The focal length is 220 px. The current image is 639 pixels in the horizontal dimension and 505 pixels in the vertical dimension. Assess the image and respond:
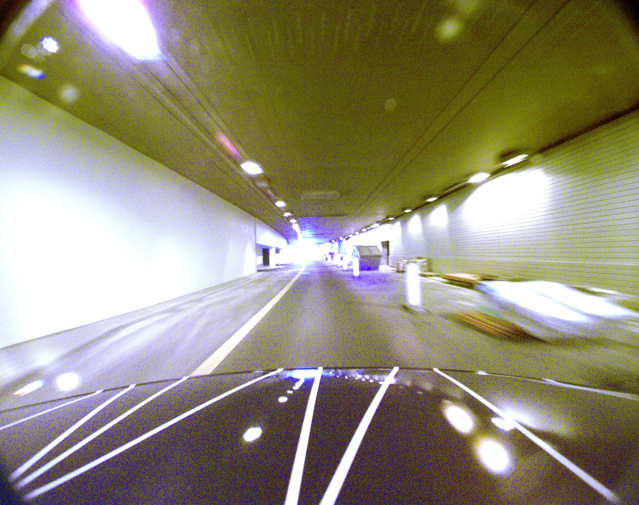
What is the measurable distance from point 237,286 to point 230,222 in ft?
11.7

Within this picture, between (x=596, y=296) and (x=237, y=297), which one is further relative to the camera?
(x=237, y=297)

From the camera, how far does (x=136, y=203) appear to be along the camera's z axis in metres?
6.10

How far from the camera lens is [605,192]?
528 cm

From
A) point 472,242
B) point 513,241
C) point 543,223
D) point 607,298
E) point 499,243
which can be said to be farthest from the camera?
point 472,242

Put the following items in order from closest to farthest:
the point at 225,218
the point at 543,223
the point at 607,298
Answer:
the point at 607,298 < the point at 543,223 < the point at 225,218

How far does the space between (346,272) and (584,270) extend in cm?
1299

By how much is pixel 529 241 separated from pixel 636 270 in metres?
2.62

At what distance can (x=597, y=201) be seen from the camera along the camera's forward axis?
214 inches

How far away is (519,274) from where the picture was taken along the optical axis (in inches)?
299

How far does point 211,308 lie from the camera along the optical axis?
7.18m

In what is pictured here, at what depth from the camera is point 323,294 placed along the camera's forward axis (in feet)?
29.6

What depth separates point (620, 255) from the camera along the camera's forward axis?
505cm

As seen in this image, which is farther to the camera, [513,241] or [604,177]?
[513,241]

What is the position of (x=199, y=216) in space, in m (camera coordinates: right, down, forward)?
(-4.99, -1.61, 9.27)

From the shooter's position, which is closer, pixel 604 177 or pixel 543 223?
pixel 604 177

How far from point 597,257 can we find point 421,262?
8.03 m

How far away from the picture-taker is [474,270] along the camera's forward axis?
32.0 feet

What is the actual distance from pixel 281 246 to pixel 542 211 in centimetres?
2855

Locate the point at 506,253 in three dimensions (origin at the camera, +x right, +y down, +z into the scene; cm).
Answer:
(677, -5, 819)

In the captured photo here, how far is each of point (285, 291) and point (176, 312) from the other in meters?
4.21

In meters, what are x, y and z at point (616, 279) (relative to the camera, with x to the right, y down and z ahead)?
(6.68, 0.55, 5.07)

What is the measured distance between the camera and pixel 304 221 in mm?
19872
